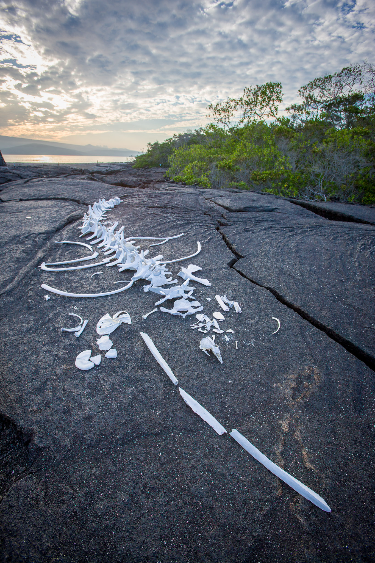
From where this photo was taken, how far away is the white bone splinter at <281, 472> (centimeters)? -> ~92 cm
